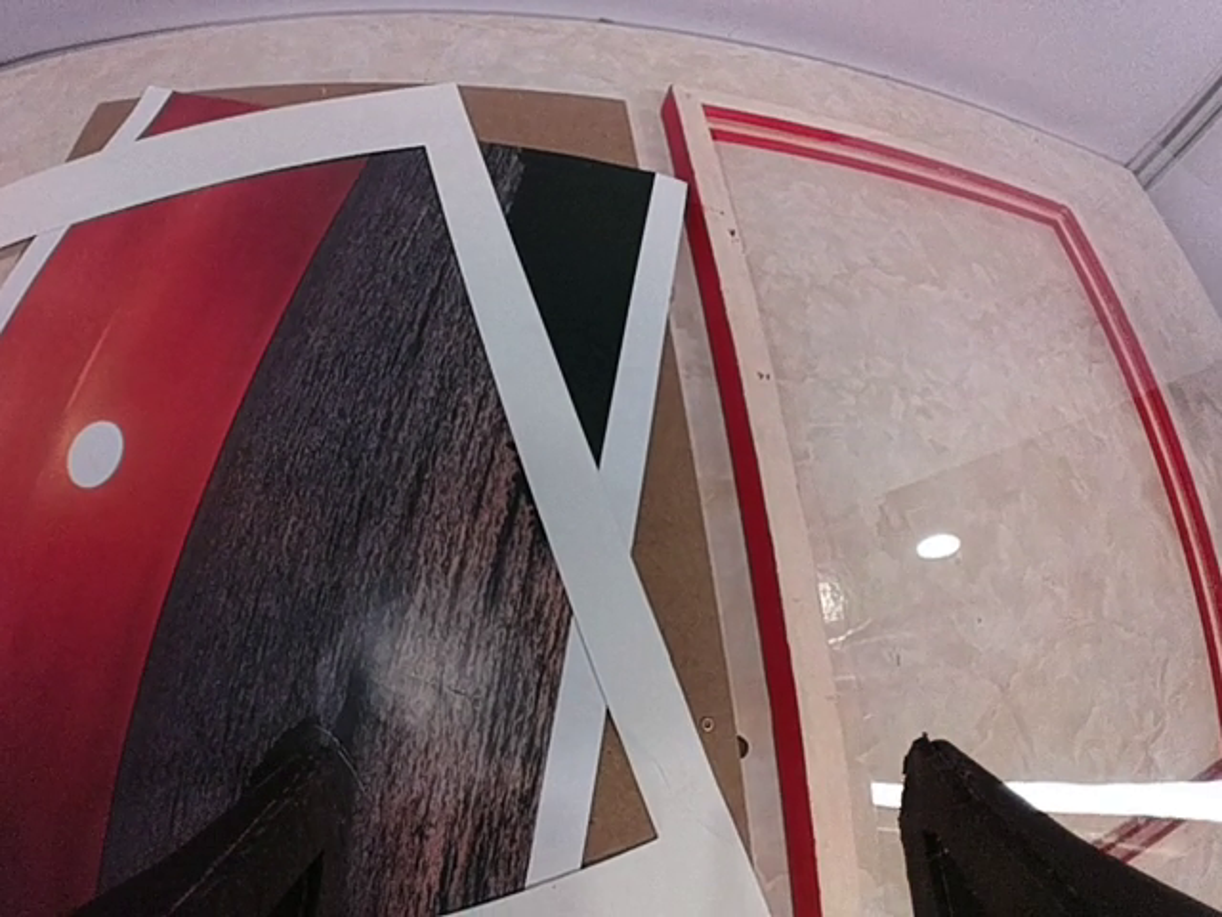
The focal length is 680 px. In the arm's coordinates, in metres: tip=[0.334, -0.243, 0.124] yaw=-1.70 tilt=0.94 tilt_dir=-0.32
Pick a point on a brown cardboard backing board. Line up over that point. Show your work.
Brown cardboard backing board: pixel (579, 125)
Going straight down, the gripper lands at: (530, 782)
Gap right in the image ≈ 0.012 m
Gap up in the image ≈ 0.304 m
Image right, in the arm's axes = (cos(yaw), sin(yaw)) = (cos(-1.70), sin(-1.70)) = (-0.129, -0.992)
Image up, in the arm's axes = (-sin(yaw), cos(yaw)) = (0.992, -0.129)
Move = gap right * image right + gap up * image up = 0.012 * (-0.129, -0.992) + 0.304 * (0.992, -0.129) = (0.300, -0.051) m
Target = tip + move = (0.334, -0.243) + (0.300, -0.051) = (0.634, -0.294) m
Distance to move = sqrt(0.300^2 + (-0.051)^2) = 0.304 m
Lined up already (within 0.02 m)? 0.304 >= 0.02, so no
